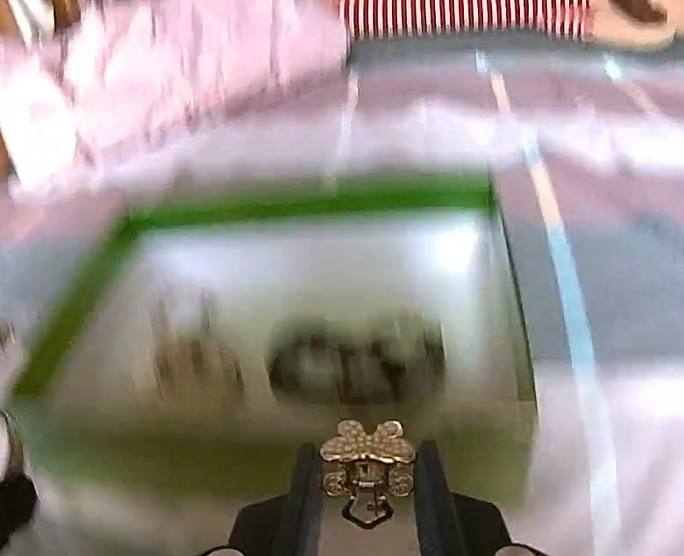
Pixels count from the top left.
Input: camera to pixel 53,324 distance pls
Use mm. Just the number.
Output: 303
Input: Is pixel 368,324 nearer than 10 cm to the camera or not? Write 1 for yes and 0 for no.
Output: 0
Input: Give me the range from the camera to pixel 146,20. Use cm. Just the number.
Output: 71.9
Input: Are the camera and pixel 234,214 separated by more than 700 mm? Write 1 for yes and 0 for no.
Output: 0
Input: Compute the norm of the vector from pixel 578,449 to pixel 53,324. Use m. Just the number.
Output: 0.314
